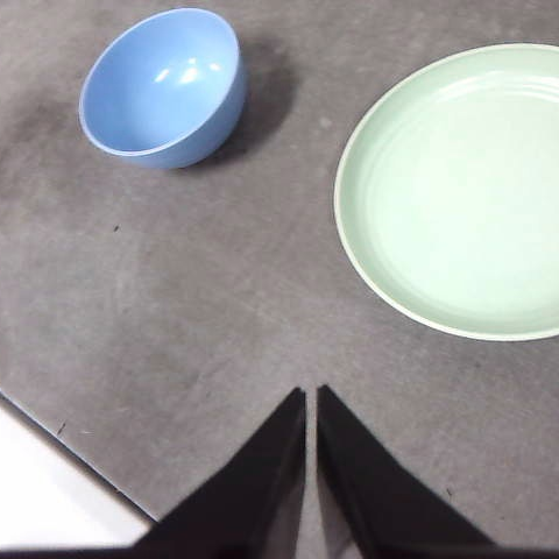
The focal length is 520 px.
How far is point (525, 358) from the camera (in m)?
0.298
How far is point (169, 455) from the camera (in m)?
0.341
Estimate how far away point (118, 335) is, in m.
0.387
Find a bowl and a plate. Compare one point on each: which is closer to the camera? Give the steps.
Bowl: at (164, 85), depth: about 44.8 cm
Plate: at (506, 188), depth: about 33.3 cm
Comparison: 33.3 < 44.8
Answer: plate
